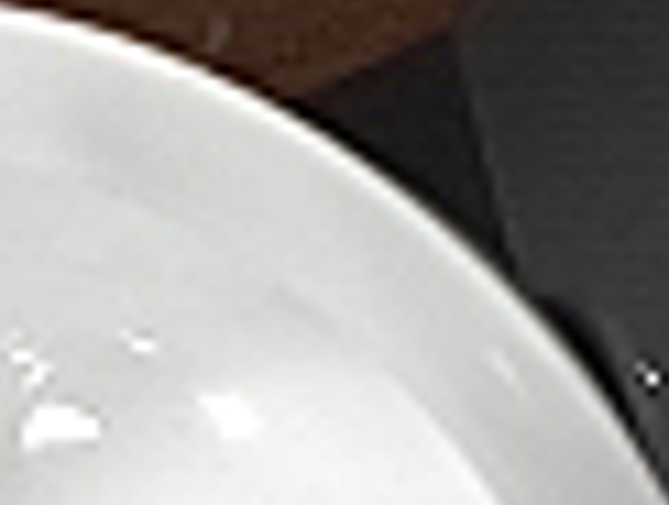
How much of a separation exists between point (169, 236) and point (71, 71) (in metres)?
0.030

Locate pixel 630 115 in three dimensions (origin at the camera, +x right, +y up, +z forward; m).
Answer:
(0.138, 0.064, 0.448)

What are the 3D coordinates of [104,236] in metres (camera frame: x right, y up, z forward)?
(-0.034, 0.002, 0.153)

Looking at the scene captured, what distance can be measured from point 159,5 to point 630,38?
1.512ft

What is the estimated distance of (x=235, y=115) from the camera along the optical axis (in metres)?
0.123

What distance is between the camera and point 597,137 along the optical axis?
0.455 meters

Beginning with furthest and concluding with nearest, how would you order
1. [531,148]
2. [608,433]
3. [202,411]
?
[531,148], [202,411], [608,433]

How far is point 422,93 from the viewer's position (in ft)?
1.894

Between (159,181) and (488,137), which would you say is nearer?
(159,181)

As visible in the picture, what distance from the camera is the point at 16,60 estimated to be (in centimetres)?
13.2

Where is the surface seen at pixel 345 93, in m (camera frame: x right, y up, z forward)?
(0.009, 0.103, 0.647)

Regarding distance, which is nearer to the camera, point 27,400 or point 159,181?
point 159,181

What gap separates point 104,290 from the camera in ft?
0.519

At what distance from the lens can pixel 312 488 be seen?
156mm

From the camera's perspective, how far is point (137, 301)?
6.21 inches

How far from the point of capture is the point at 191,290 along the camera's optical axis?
15.4cm

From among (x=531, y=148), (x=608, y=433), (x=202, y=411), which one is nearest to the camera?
(x=608, y=433)

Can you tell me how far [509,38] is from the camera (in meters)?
0.496

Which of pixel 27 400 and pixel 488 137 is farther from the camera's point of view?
pixel 488 137

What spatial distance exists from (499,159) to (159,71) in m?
0.371

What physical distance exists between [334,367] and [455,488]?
2.6 centimetres

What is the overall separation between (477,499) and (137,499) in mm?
55

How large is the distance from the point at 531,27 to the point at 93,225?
37.9 centimetres
